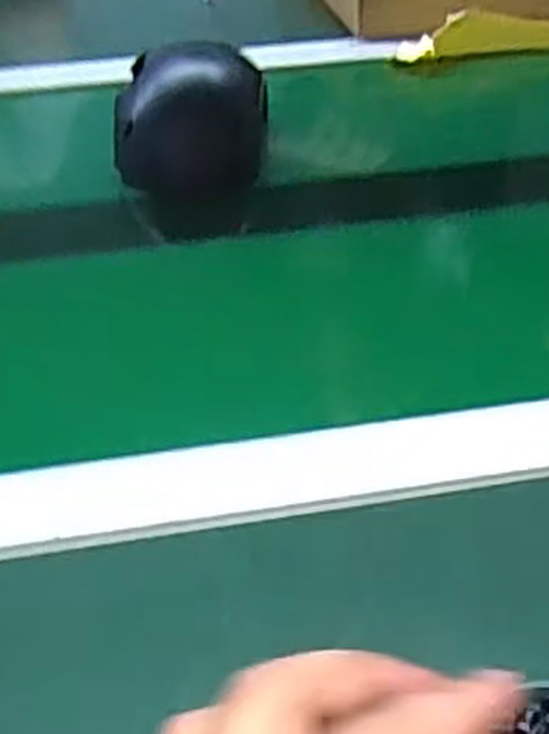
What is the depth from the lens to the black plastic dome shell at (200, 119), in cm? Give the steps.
Edges: (190, 41), (190, 198)
True size parallel to the image plane: about 9.9 cm
Size in pixels = 198 - 41 = 157 px
Focal length: about 970 px
Depth = focal length * true size / size in pixels = 970 * 9.9 / 157 = 61.2 cm
